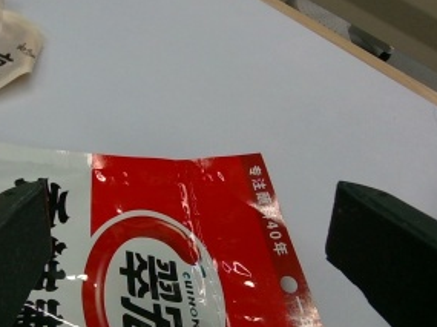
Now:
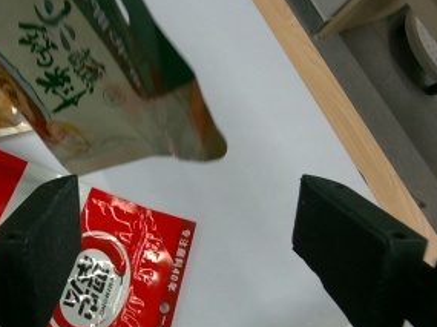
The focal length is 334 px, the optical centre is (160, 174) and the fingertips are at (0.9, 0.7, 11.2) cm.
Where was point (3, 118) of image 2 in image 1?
out of view
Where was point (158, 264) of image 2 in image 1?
[242, 225]
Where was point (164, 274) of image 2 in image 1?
[258, 234]
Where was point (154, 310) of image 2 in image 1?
[275, 293]
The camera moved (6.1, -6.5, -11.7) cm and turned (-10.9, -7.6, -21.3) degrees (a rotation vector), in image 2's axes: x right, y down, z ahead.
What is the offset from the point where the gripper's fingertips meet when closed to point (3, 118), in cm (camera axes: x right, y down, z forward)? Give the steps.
Match in image 1: out of view, so can't triangulate
Depth by eye ≈ 28.6 cm
Right of the camera = (x - centre x) * depth / focal length = (3 - 160) * 28.6 / 334 = -13.4 cm
Down from the camera = (y - centre y) * depth / focal length = (118 - 174) * 28.6 / 334 = -4.8 cm
Offset = (right, down, depth) - fingertips = (-13.4, -4.8, 28.6) - (0.9, 0.7, 11.2) = (-14.3, -5.5, 17.4) cm
Would closing now pinch that exact spot? no
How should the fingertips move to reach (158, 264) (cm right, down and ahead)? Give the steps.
Match in image 1: (242, 225)
Lens distortion: small
Corrected for the turn = (242, 225) rotated by (10.9, 7.6, 21.3) degrees = (275, 198)
Disparity in x = 275 - 158 = 117 px
Pixels from centre = 275 - 160 = 115 px
Depth = (focal length * move right - pixels from centre * move ahead) / disparity = (334 * 6.1 - 115 * (-11.7)) / 117 = (2037.4 - (-1345.5)) / 117 = 3382.9 / 117 = 28.9 cm
Right of the camera = (x - centre x) * depth / focal length = (158 - 160) * 28.9 / 334 = -0.2 cm
Down from the camera = (y - centre y) * depth / focal length = (264 - 174) * 28.9 / 334 = 7.8 cm
Offset = (right, down, depth) - fingertips = (-0.2, 7.8, 28.9) - (0.9, 0.7, 11.2) = (-1.1, 7.1, 17.7) cm
Would closing now pinch that exact spot? no
